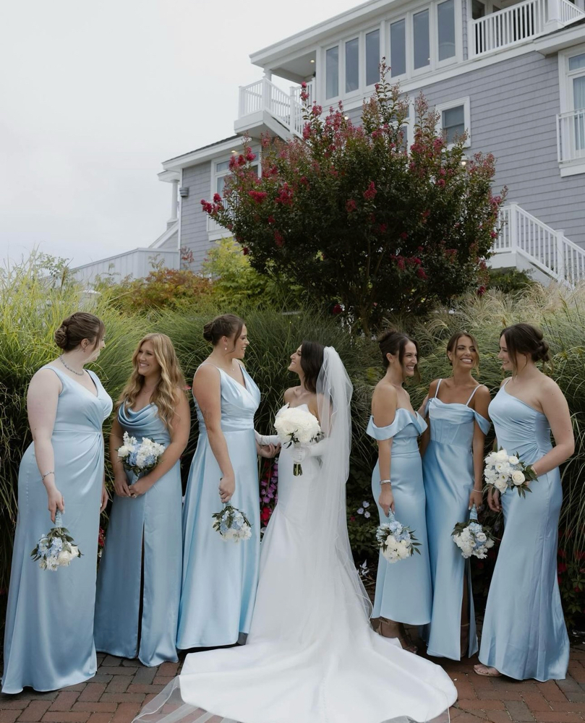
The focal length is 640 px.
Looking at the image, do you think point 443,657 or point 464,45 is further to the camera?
point 464,45

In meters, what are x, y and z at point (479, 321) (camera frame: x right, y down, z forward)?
(2.17, -0.47, 7.39)

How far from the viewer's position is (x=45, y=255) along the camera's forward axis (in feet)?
26.9

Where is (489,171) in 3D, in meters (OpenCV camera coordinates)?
(2.56, -2.47, 8.30)

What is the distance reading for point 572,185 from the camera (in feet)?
45.9

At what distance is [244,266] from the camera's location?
35.5 feet

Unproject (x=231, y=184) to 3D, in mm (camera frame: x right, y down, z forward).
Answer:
(-836, -2404, 8656)

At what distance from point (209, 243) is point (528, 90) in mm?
10101

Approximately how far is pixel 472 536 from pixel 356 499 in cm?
215

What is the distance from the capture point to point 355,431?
655 centimetres

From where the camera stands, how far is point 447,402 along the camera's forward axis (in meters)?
4.64

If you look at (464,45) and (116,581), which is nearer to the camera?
(116,581)

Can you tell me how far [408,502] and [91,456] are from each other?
2.21 m

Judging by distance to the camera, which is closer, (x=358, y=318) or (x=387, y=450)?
(x=387, y=450)

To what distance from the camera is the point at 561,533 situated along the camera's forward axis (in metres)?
4.80

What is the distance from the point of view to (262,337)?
7.03 meters

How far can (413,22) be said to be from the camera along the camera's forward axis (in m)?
16.7

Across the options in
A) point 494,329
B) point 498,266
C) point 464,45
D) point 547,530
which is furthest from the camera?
point 464,45

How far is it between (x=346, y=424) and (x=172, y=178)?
2027 cm

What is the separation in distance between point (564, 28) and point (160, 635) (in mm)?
14759

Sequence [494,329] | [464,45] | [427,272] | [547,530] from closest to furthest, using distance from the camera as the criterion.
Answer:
[547,530], [494,329], [427,272], [464,45]

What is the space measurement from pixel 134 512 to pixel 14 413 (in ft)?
3.73

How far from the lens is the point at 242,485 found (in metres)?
4.70
